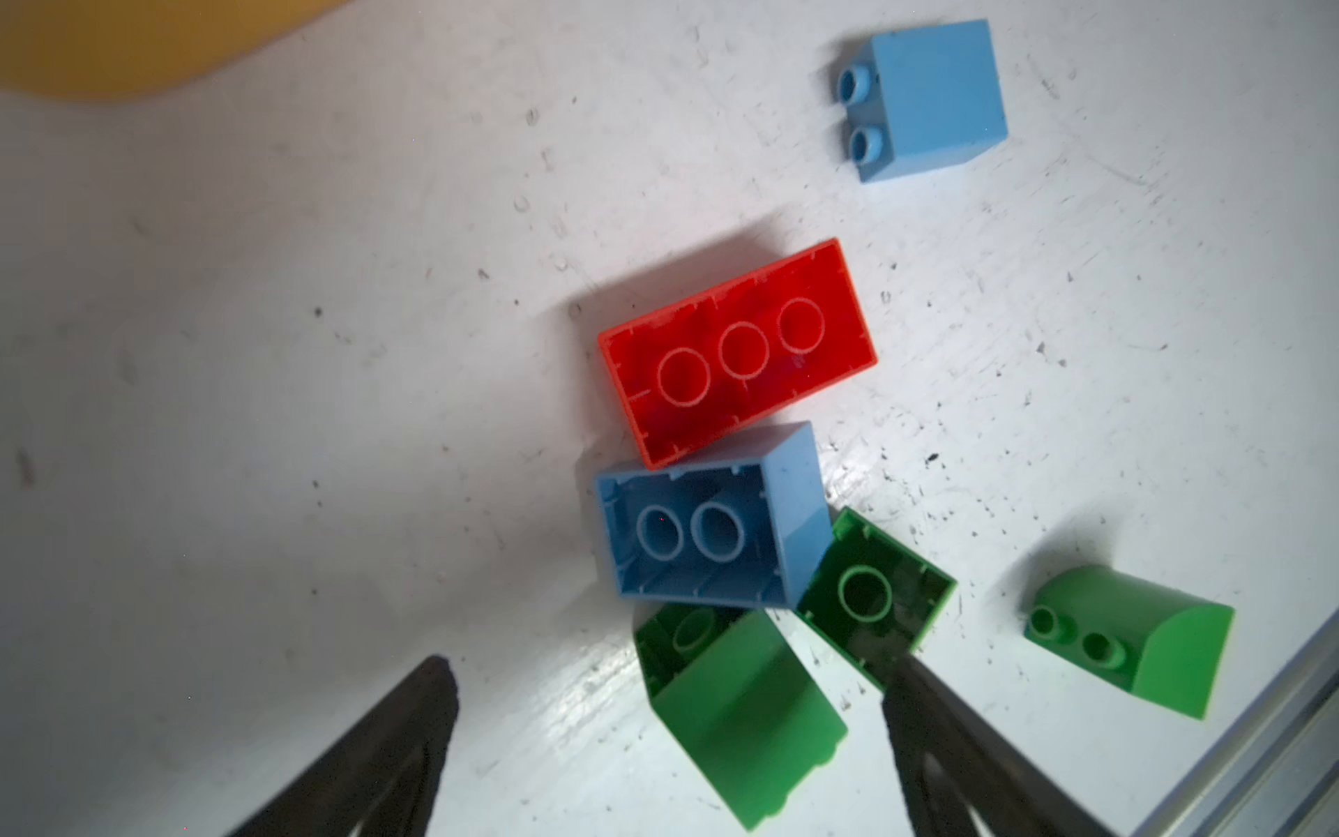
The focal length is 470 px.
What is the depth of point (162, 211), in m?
0.108
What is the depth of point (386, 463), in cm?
11.9
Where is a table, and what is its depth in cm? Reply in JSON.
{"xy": [290, 363], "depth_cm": 11.4}
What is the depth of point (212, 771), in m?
0.112
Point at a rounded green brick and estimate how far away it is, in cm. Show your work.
Pixel: (1130, 637)
Edges: (1110, 683), (1143, 580)
Size in the image = √((1143 - 1110)² + (683 - 580)²) = 108 px
True size ≈ 3.2 cm
Depth = focal length × true size / size in the image = 470 × 3.2 / 108 = 13.9 cm
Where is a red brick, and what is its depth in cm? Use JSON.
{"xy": [736, 347], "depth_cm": 11.7}
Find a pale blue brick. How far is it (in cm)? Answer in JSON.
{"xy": [928, 95], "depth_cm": 13.0}
